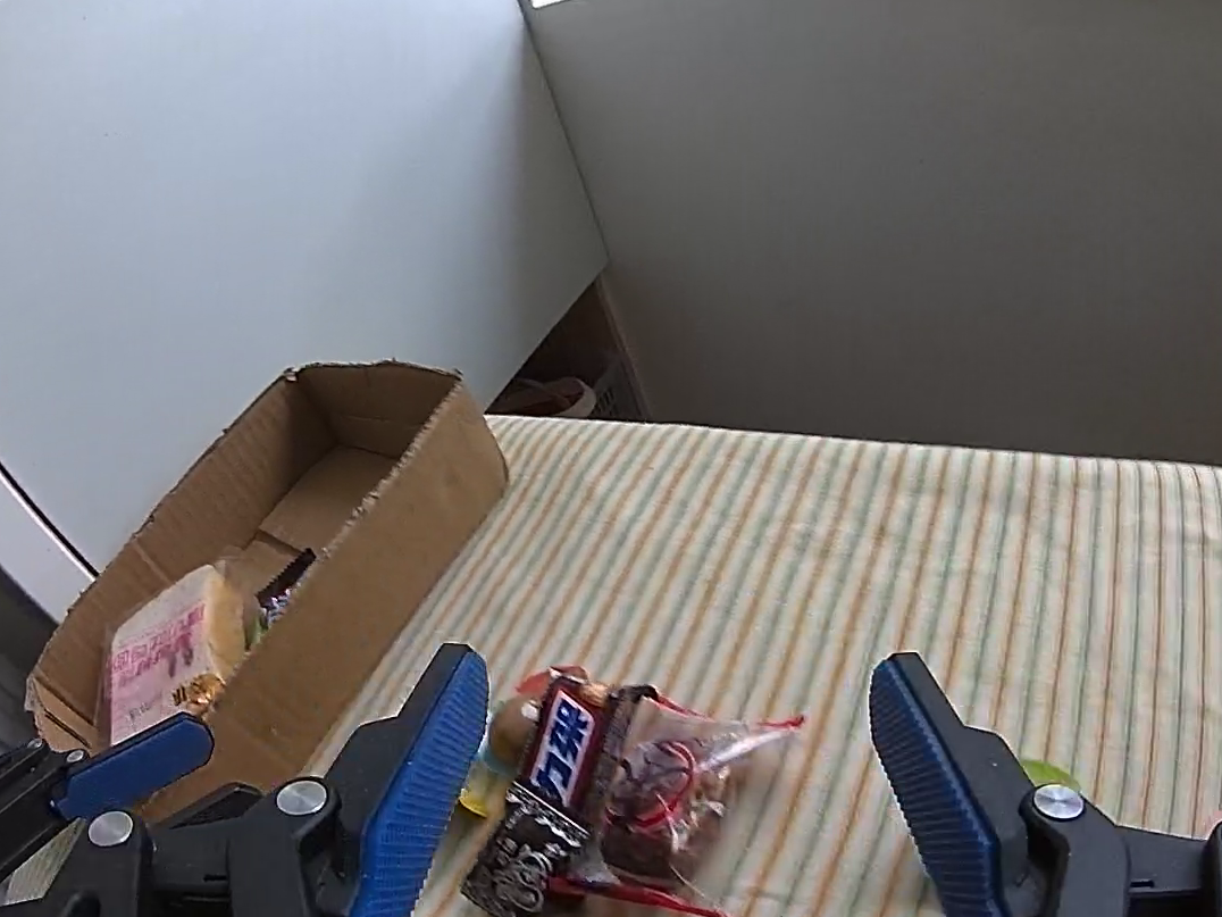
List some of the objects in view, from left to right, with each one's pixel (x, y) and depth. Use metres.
pink bread package: [178, 652]; 0.242 m
cardboard box: [384, 472]; 0.373 m
Snickers candy bar: [562, 765]; 0.203 m

